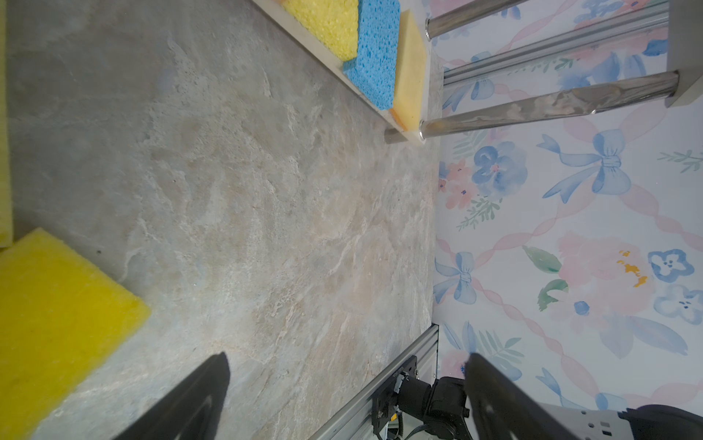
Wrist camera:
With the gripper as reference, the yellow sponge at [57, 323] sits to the left.
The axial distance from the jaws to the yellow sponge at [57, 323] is 0.03m.
